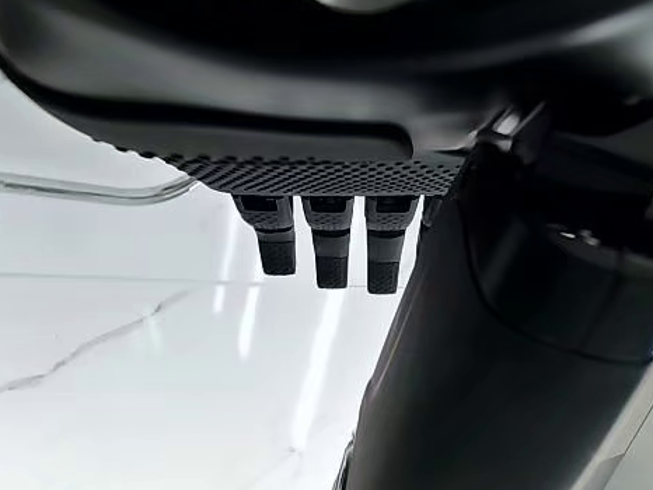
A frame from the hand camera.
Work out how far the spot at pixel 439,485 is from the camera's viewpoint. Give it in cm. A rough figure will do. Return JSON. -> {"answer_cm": 8}
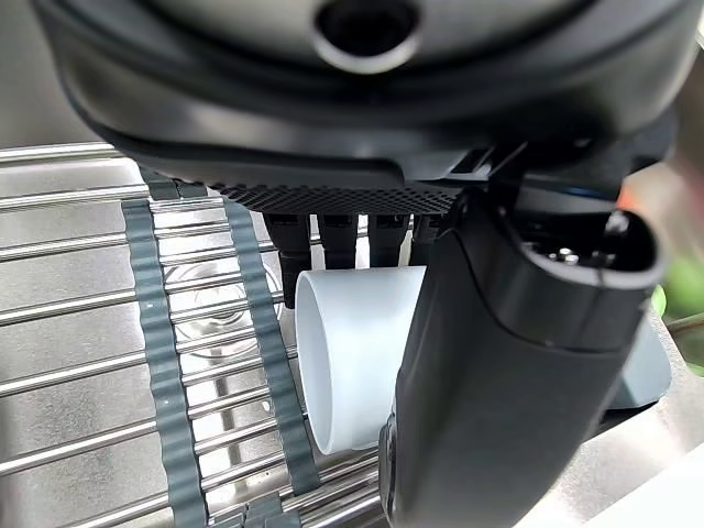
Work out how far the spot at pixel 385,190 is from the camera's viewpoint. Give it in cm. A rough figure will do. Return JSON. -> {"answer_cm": 8}
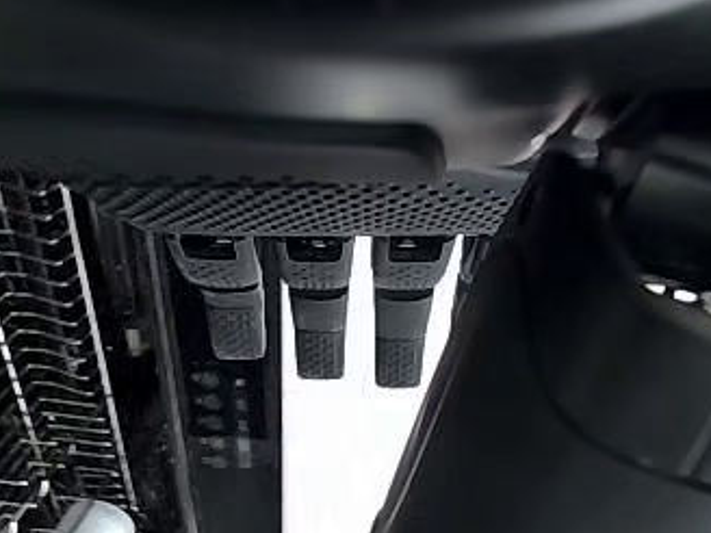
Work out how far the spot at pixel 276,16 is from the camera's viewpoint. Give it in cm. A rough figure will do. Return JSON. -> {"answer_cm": 5}
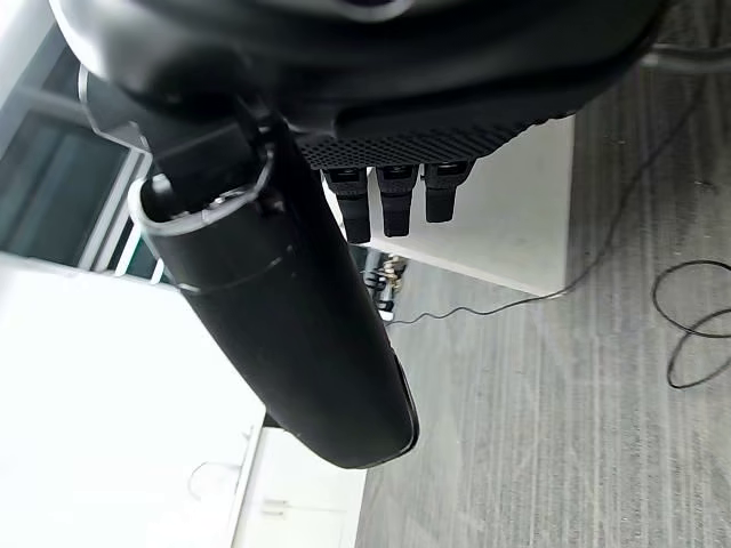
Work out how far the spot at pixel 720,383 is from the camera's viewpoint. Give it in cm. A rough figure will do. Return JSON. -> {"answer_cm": 59}
